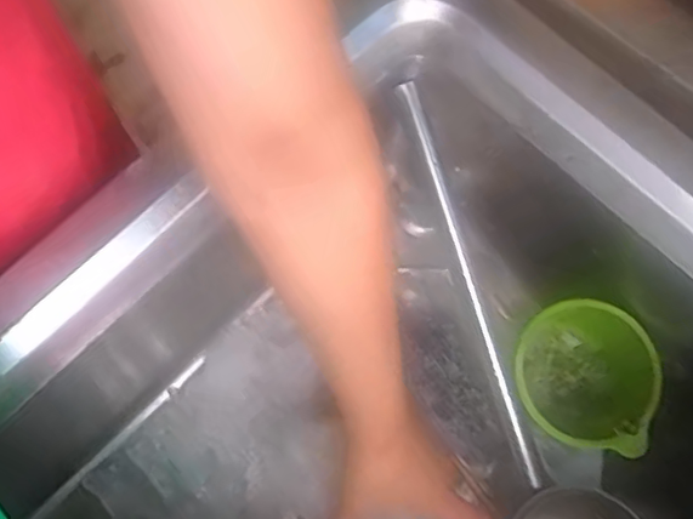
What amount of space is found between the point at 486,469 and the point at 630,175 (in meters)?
0.27

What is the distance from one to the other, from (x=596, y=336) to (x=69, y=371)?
1.508 feet

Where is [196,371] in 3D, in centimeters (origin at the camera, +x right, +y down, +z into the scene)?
(-13.6, 10.2, 61.8)

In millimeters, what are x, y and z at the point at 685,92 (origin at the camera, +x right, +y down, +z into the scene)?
(229, -113, 462)

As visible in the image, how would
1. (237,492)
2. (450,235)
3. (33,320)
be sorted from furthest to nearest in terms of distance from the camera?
(237,492)
(450,235)
(33,320)

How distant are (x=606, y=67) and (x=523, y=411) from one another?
0.26m

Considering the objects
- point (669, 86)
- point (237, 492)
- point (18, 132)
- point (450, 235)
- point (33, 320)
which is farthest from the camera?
point (237, 492)

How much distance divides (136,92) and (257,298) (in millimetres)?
212

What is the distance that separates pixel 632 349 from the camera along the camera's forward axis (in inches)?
21.57

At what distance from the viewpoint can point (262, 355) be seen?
61.7 centimetres

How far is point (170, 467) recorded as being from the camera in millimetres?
587

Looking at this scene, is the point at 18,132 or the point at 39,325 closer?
the point at 18,132

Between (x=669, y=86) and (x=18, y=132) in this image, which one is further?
(x=669, y=86)

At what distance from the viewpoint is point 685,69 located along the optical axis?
0.46 meters

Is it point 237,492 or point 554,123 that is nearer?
point 554,123

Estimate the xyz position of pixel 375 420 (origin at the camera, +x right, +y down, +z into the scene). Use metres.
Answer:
(0.018, 0.098, 0.416)

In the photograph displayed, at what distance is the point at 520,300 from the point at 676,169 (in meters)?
0.20

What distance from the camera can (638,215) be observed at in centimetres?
46.0

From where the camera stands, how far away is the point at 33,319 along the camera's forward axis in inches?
16.62

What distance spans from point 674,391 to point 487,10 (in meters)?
0.33

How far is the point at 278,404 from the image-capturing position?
23.66 inches

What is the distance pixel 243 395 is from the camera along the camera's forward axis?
0.61 metres

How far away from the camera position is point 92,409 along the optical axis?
1.965 ft
